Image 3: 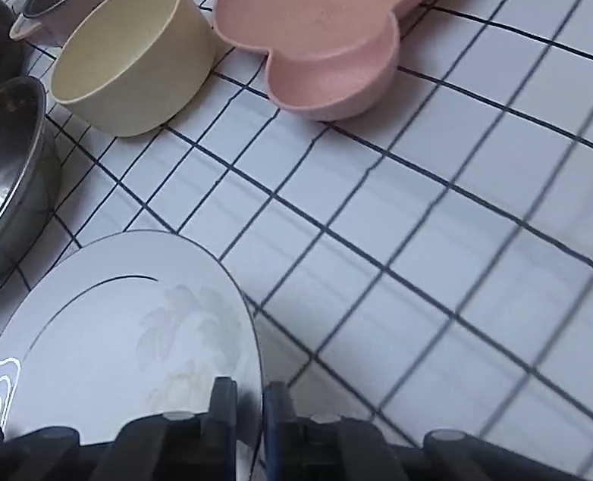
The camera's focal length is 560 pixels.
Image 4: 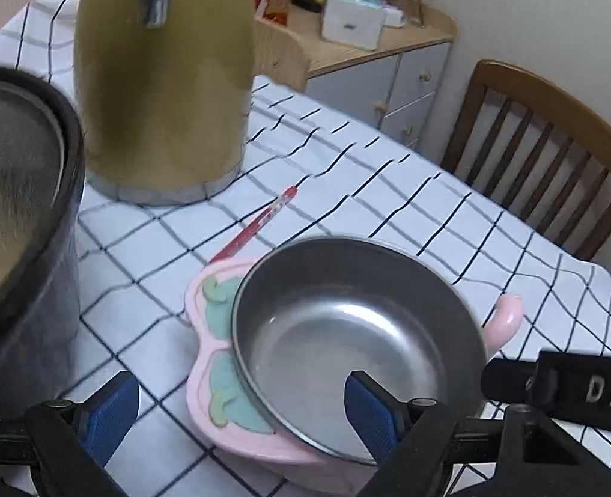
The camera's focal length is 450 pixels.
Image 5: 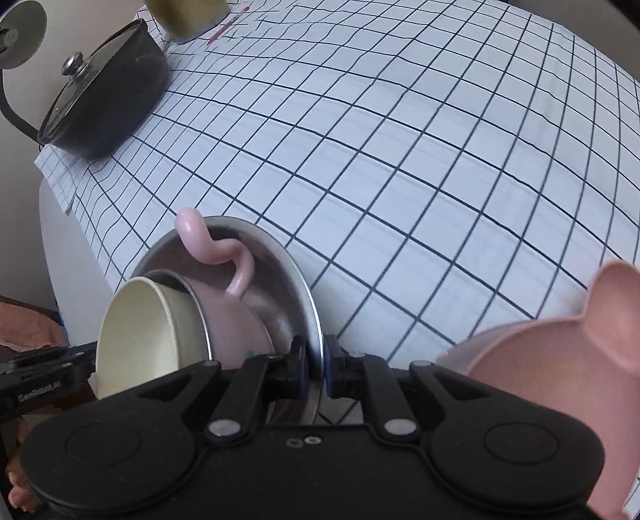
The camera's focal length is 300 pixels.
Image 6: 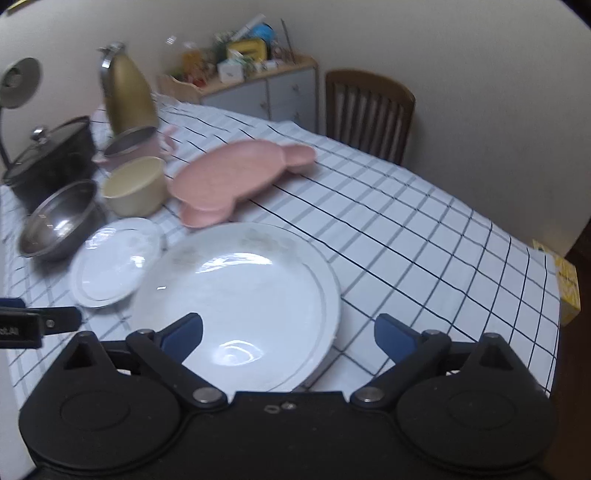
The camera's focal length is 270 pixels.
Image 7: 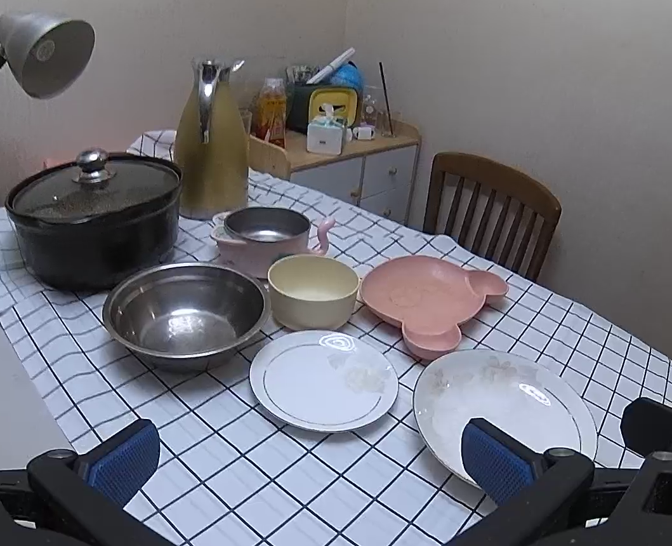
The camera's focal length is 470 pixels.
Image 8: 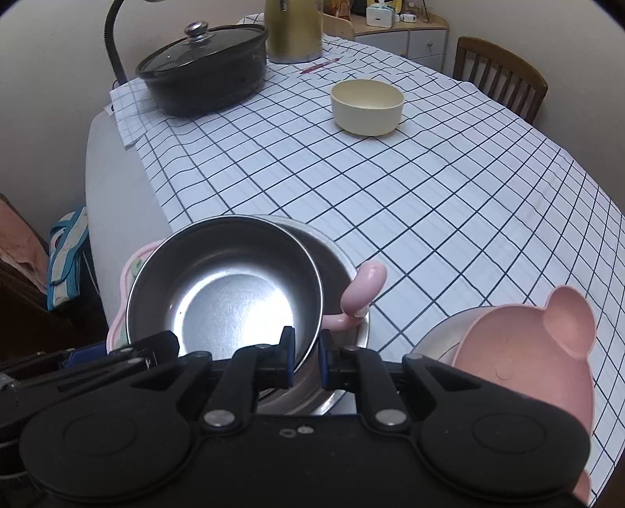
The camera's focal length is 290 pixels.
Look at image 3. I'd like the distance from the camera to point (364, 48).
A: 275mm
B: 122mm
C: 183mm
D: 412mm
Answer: A
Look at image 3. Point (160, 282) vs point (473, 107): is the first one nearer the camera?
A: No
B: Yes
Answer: B
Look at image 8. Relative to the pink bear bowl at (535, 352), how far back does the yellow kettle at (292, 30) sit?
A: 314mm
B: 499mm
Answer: A
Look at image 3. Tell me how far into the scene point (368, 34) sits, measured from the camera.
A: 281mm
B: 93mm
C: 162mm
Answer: A
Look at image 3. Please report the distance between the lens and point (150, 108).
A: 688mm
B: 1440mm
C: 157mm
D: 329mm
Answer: D
